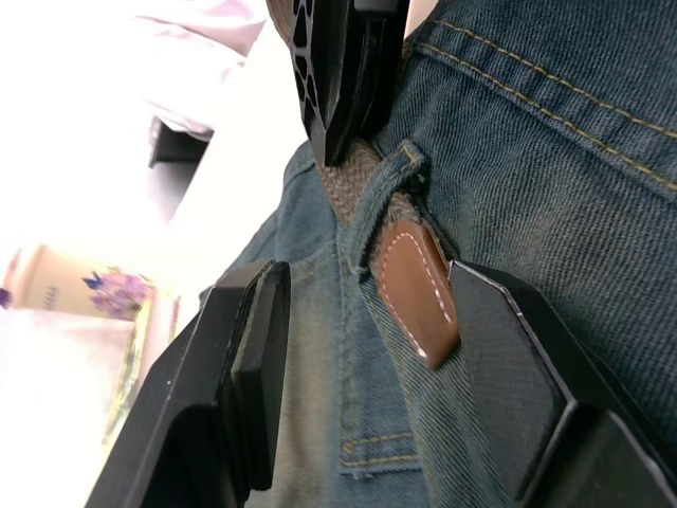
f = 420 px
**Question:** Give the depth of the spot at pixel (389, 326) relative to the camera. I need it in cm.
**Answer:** 12.6 cm

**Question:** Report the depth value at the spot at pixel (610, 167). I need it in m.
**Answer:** 0.082 m

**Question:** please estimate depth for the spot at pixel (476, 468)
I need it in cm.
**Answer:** 8.9 cm

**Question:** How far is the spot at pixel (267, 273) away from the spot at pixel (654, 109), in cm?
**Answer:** 7.9 cm

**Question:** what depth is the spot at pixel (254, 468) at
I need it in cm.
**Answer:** 6.5 cm

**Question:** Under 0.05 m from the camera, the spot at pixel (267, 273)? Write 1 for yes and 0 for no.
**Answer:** 0

